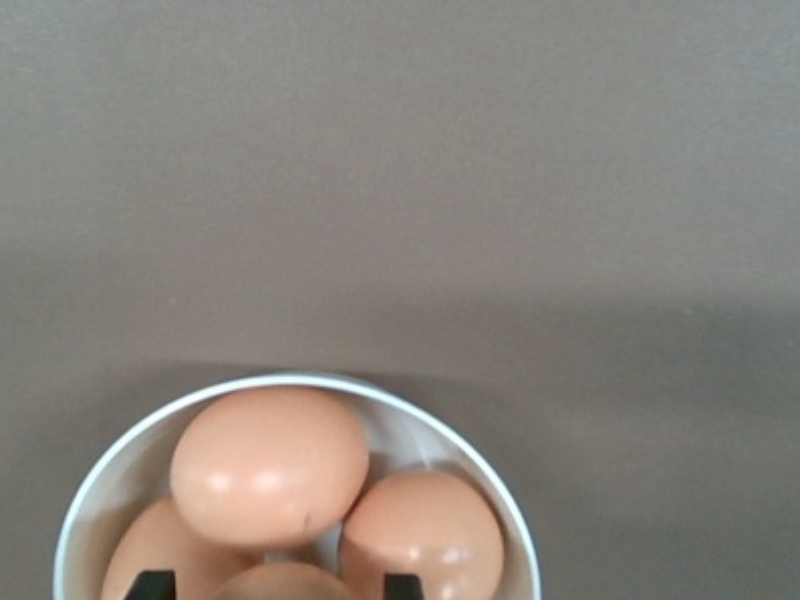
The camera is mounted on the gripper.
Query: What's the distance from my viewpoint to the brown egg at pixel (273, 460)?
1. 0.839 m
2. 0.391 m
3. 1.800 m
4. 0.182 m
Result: 4. 0.182 m
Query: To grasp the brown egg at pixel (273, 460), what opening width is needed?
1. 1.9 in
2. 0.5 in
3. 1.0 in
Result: 1. 1.9 in
